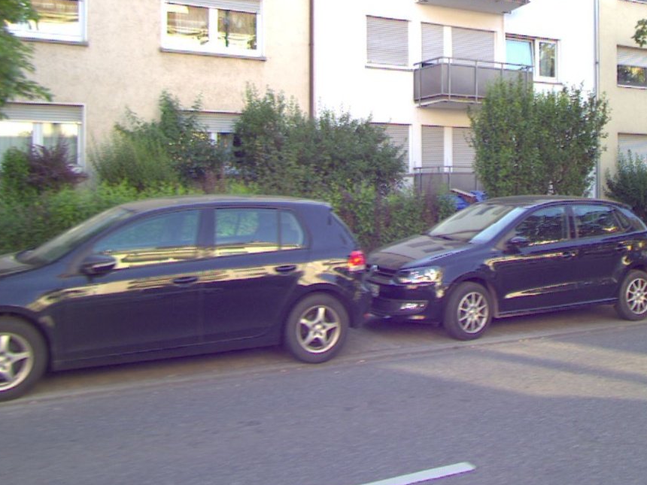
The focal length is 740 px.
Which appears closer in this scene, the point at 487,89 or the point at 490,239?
the point at 490,239

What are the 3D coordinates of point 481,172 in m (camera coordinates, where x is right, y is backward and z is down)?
(2.78, -12.73, -1.18)

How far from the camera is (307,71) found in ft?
60.7

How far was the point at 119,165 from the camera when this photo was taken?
1516cm

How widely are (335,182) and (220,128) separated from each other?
4.77 meters

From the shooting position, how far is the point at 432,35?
66.2ft

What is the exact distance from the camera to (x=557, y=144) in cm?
1340

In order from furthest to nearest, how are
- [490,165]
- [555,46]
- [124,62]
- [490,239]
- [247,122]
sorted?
[555,46] → [124,62] → [247,122] → [490,165] → [490,239]

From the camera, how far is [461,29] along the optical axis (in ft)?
67.3

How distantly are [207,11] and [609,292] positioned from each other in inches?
486

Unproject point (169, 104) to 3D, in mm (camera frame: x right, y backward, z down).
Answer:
(-3403, -16847, -2973)

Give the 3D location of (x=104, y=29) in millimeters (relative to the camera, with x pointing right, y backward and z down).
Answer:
(-4808, -16621, -4534)

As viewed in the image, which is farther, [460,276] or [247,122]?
[247,122]

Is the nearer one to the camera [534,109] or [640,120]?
[534,109]

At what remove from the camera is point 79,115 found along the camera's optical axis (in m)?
16.5

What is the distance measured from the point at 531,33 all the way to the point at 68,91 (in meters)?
13.2

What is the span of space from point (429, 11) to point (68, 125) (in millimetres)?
9785

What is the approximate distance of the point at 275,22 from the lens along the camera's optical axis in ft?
59.7

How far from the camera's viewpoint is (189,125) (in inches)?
655

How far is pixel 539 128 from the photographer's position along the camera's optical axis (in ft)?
42.4

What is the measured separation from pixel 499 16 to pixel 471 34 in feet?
3.66

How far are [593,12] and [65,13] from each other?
15442 millimetres

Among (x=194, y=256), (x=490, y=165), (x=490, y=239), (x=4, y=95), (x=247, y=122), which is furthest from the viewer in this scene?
(x=247, y=122)
